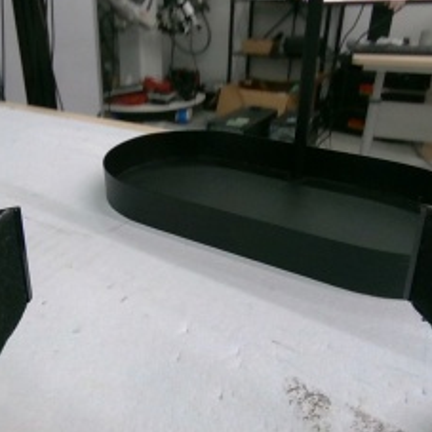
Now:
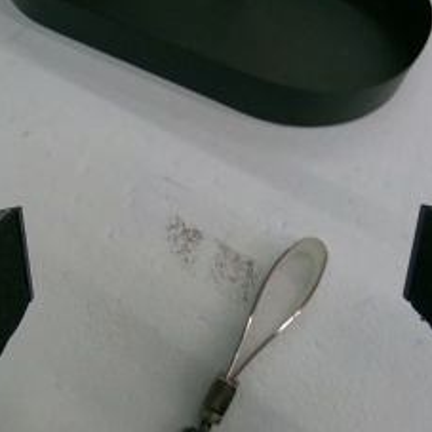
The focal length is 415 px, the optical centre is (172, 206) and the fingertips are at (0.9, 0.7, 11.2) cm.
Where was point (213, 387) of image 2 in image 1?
out of view
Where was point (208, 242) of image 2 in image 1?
[339, 408]
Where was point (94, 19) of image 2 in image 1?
[189, 209]
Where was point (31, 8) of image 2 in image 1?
[128, 207]
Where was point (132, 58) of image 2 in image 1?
[221, 244]
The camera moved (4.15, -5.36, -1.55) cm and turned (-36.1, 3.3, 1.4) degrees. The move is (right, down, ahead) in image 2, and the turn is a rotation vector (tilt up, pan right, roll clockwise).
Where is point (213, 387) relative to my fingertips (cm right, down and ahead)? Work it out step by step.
In image 1: out of view, so can't triangulate
Depth ≈ 16.4 cm
Right of the camera = (x − centre x) × depth / focal length = (213 − 172) × 16.4 / 415 = 1.6 cm
Down from the camera = (y − centre y) × depth / focal length = (387 − 206) × 16.4 / 415 = 7.2 cm
From the fingertips = (right, down, depth) − fingertips = (1.6, 7.2, 16.4) − (0.9, 0.7, 11.2) = (0.7, 6.5, 5.2) cm
Between the fingers? no
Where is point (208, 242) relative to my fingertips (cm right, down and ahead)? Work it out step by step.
In image 1: (339, 408)
Lens distortion: small
With the camera's turn undone = (339, 408) rotated by (36.1, -3.3, -1.4) degrees = (300, 127)
Parallax in y = 127 − 242 = -115 px
Pixels from centre = 127 − 206 = -79 px
Depth = (focal length × move down − pixels from centre × move ahead) / parallax = (415 × (-5.36) − (-79) × (-1.55)) / (-115) = (-2224.4 − 122.45) / (-115) = -2346.85 / (-115) = 20.4 cm
Right of the camera = (x − centre x) × depth / focal length = (208 − 172) × 20.4 / 415 = 1.8 cm
Down from the camera = (y − centre y) × depth / focal length = (242 − 206) × 20.4 / 415 = 1.8 cm
From the fingertips = (right, down, depth) − fingertips = (1.8, 1.8, 20.4) − (0.9, 0.7, 11.2) = (0.9, 1.1, 9.2) cm
Between the fingers? no
